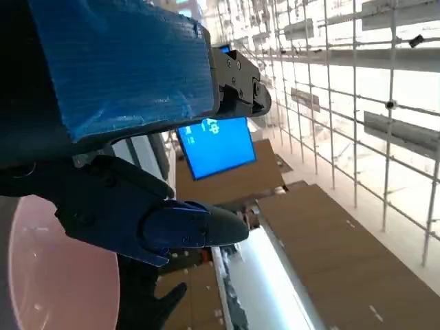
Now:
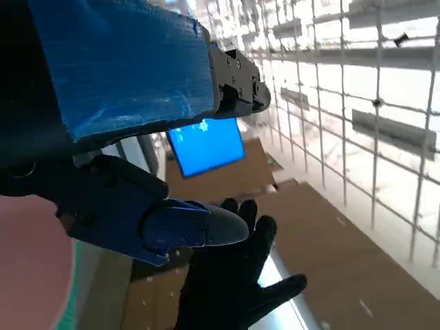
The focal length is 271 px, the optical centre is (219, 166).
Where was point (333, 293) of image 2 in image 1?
[343, 297]
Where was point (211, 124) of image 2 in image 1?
[221, 126]
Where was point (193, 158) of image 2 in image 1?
[204, 160]
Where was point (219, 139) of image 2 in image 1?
[230, 142]
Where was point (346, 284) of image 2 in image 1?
[356, 289]
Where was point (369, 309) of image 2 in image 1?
[379, 315]
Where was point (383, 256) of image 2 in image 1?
[394, 261]
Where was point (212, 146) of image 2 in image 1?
[223, 148]
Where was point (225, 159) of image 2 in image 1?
[235, 161]
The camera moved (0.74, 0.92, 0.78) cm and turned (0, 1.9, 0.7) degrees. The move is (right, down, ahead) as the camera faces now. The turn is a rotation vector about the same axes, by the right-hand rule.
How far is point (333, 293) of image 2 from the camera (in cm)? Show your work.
Same point in image 1: (343, 297)
Lens distortion: small
With the camera's turn undone = (343, 297) rotated by (0, -1.9, -0.7) degrees = (334, 294)
Parallax in x = 334 - 333 = 1 px, too small to triangulate
Depth ≈ 212.9 cm
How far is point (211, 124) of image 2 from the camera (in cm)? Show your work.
Same point in image 1: (221, 126)
Lens distortion: small
With the camera's turn undone = (221, 126) rotated by (0, -1.9, -0.7) degrees = (212, 126)
Parallax in y = 126 - 124 = 2 px, too small to triangulate
Depth ≈ 127.8 cm
